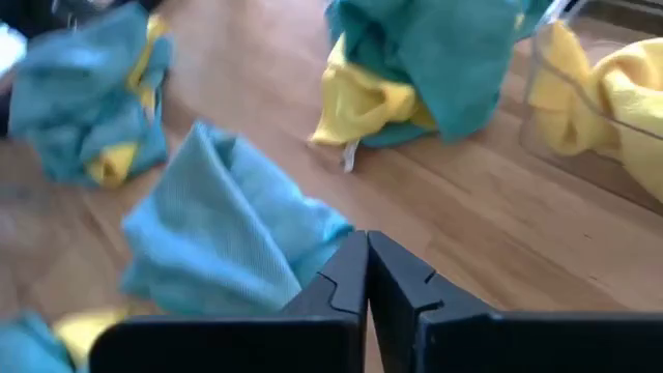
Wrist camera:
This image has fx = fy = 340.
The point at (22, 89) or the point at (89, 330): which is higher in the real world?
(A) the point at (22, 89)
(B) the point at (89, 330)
(A)
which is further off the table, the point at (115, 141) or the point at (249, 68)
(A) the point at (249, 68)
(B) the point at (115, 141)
(B)
